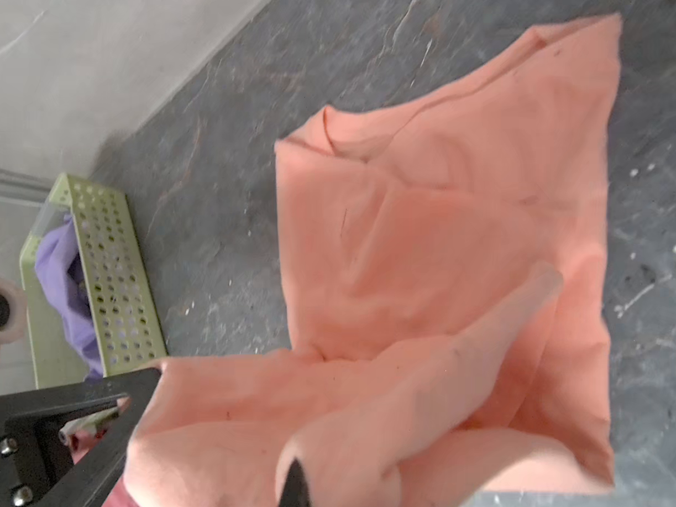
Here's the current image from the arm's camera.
Operator: How far does the point at <27, 112> lie from the point of view of this shot?
Robot: 49.4 centimeters
Operator: Please report the distance between the lens and the point at <310, 8>.
Robot: 36.8 centimeters
Operator: What depth does the camera see the point at <307, 202> at?
Robot: 33.3 centimeters
